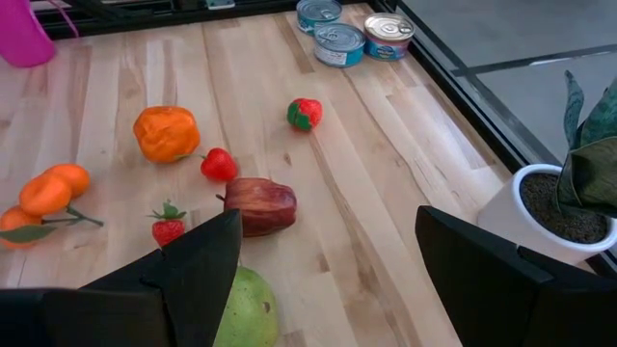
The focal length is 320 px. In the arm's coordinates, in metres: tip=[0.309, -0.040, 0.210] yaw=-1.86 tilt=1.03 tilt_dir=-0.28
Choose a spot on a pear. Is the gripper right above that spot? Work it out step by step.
Pear: at (245, 308)
Going straight down, the gripper lands at: (321, 343)
Offset right in the picture ≈ -0.060 m
Offset up in the picture ≈ 0.012 m
Picture right, in the arm's axes = (cos(yaw), sin(yaw)) = (cos(-1.86), sin(-1.86)) = (-0.285, -0.958)
Picture up, in the arm's axes = (-sin(yaw), cos(yaw)) = (0.958, -0.285)
Move = offset right × picture right + offset up × picture up = -0.060 × (-0.285, -0.958) + 0.012 × (0.958, -0.285) = (0.029, 0.054) m
New position = tip + move = (0.309, -0.040) + (0.029, 0.054) = (0.338, 0.014) m
Distance to move = √(0.029² + 0.054²) = 0.061 m
Lined up (within 0.02 m)? 0.061 ≥ 0.02, so no
